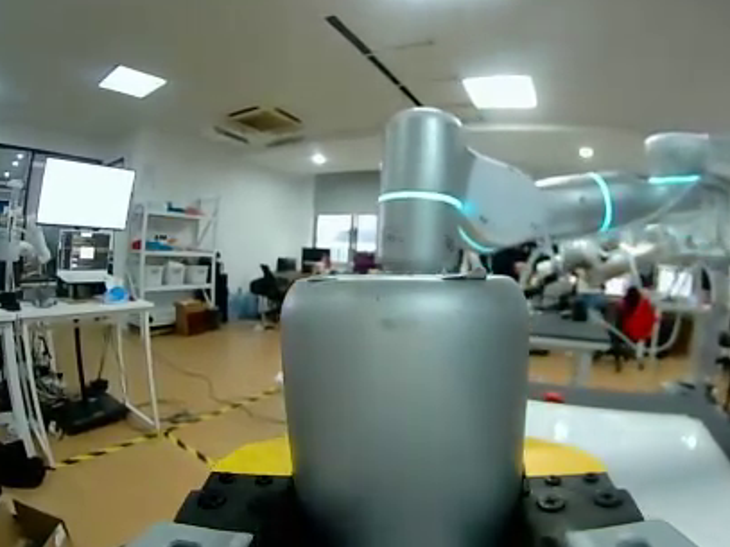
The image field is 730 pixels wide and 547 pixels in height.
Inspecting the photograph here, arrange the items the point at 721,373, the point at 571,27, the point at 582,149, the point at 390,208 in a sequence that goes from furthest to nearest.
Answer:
the point at 582,149
the point at 721,373
the point at 571,27
the point at 390,208

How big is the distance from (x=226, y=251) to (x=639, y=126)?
210.33 inches

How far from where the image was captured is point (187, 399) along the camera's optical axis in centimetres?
235.5

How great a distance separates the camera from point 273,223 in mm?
5689

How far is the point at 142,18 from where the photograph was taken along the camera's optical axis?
1932 mm

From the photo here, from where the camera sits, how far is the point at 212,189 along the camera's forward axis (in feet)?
16.14

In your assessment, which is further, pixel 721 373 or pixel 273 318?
pixel 273 318

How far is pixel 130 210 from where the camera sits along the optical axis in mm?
4053

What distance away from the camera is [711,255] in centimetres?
133.7

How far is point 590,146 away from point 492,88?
161.5cm

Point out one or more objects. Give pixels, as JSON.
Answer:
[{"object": "probe", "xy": [404, 408]}]

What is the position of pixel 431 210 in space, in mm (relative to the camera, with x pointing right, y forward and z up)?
(72, 409, 69)

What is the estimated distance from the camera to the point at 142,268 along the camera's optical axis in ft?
12.63

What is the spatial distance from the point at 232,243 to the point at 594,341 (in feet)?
15.85

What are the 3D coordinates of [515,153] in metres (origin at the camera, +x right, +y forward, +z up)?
(1.833, 4.282, 1.508)

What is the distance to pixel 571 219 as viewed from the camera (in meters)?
0.44

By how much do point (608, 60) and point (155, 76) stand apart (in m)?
3.85

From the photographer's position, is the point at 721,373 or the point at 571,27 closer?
the point at 571,27
